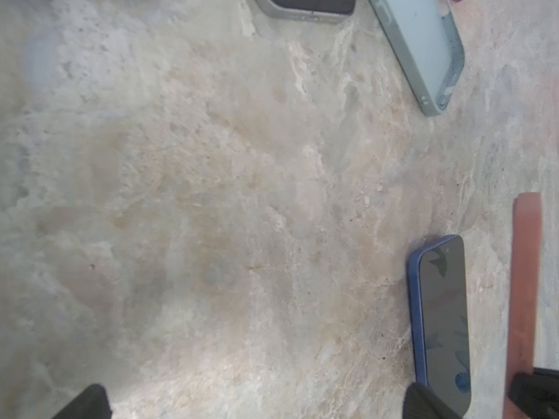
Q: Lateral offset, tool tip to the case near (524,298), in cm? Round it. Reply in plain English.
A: The side offset from the fingertips to the case near (524,298) works out to 13 cm to the right.
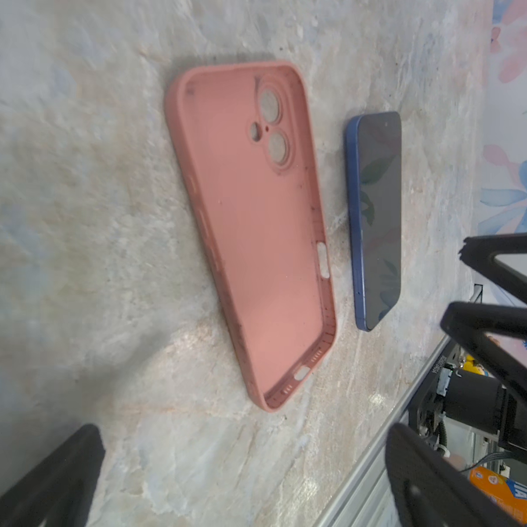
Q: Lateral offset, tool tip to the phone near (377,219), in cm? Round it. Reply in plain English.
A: The side offset from the fingertips to the phone near (377,219) works out to 10 cm to the right.
